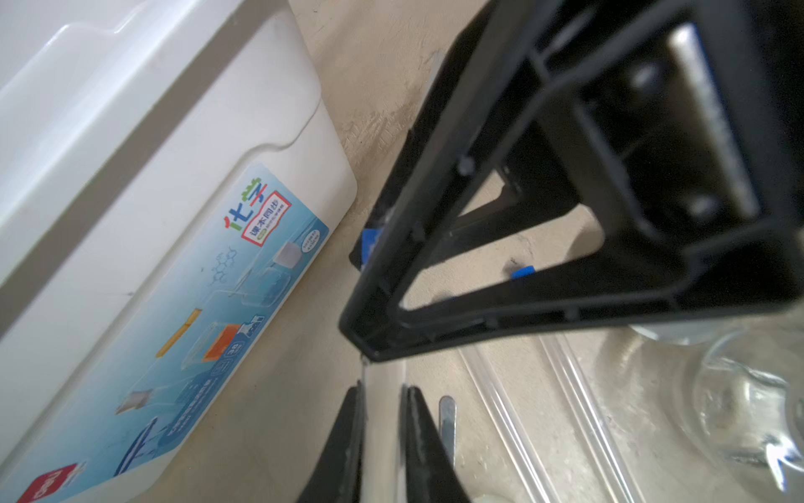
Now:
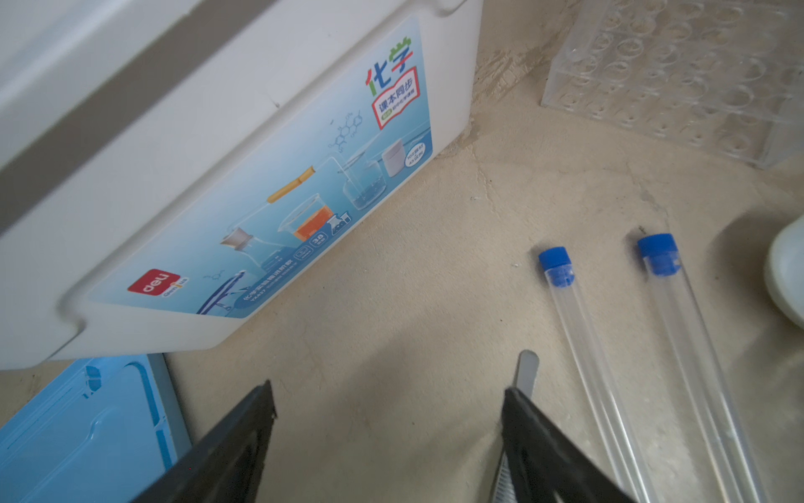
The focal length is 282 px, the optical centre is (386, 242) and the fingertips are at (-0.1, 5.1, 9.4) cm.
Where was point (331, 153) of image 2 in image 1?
[213, 288]
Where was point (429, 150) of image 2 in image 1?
[324, 231]
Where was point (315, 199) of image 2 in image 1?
[214, 326]
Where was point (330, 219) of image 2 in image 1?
[239, 329]
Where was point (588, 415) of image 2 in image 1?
[499, 441]
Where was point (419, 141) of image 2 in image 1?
[309, 231]
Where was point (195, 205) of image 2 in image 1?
[67, 405]
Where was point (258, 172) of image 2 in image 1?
[133, 344]
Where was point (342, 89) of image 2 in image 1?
[201, 244]
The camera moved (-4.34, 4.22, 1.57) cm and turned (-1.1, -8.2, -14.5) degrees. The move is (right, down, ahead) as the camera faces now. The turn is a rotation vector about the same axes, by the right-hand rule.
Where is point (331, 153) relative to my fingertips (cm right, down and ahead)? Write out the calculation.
In image 1: (213, 288)
Lens distortion: small, but non-square pixels can throw off triangulation
Estimated depth ≈ 14.5 cm
Right of the camera ≈ -2.8 cm
Down from the camera ≈ -4.3 cm
Offset = (right, down, depth) - fingertips = (-2.8, -4.3, 14.5) - (-0.1, 5.1, 9.4) = (-2.7, -9.4, 5.1) cm
If I closed now, would that point be between the fingertips? no
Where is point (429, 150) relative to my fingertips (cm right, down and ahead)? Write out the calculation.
In image 1: (324, 231)
Lens distortion: small, but non-square pixels can throw off triangulation
Estimated depth ≈ 20.4 cm
Right of the camera ≈ 3.1 cm
Down from the camera ≈ -6.2 cm
Offset = (right, down, depth) - fingertips = (3.1, -6.2, 20.4) - (-0.1, 5.1, 9.4) = (3.2, -11.3, 11.0) cm
If I closed now, would that point be between the fingertips? no
